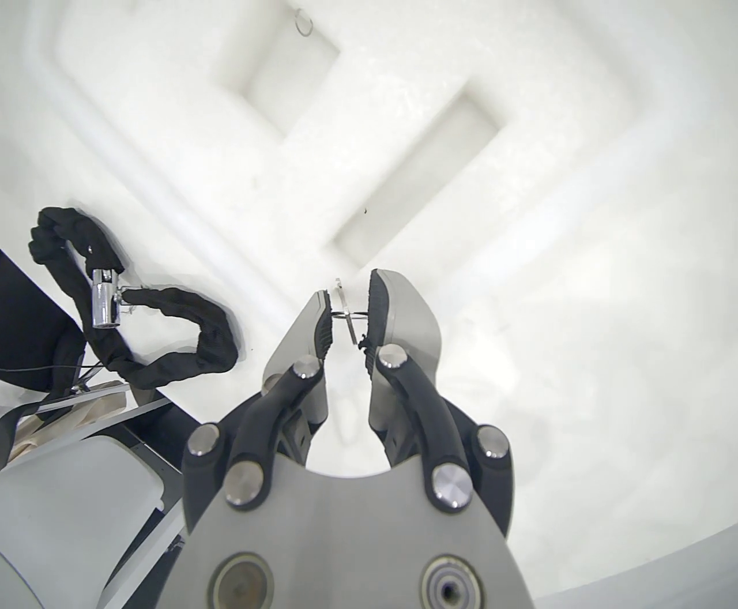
Looking at this photo, what's the depth of the point at 573,208? Measure in millimeters. A rough figure will do. Leave out the unit.
141
Estimate how far from the lens the point at 563,382 is. Measure in millimeters. A rough figure will do. Leave out the unit.
173
depth check: the point at 291,39 vs the point at 285,306, which is farther
point at 285,306
Please report the distance between the lens and the point at 283,172. Measure in millimeters. A rough figure will do. Leave out the unit.
180
Estimate the camera's range to the point at 514,360. Measure in millimeters. A rough figure will do. Leave out the unit.
178
What's the straight distance from the point at 283,172 over to the point at 573,208? Measure in millimeters. A rough figure will do. Leave out the unit.
174
Guess how far the point at 171,141 is from the lens. Measure in millimeters. A rough figure will do. Leave out the unit.
190
How long would a straight line from the point at 285,306 to the point at 563,382 be? Measure in millimeters. A rough figure will do. Leave out the unit.
202
